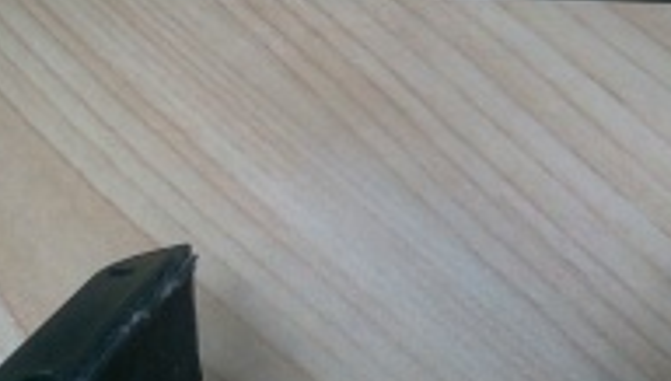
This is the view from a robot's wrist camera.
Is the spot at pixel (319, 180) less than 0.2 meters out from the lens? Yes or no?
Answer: Yes.
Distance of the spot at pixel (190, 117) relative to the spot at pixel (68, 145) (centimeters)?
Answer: Approximately 2.1 centimeters.
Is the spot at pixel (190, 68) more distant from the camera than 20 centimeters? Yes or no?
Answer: No.
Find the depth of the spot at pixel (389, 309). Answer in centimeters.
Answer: Approximately 11.0 centimeters.
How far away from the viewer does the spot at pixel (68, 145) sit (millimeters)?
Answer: Approximately 130 millimeters.
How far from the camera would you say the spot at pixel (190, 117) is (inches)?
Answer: Approximately 5.2 inches.
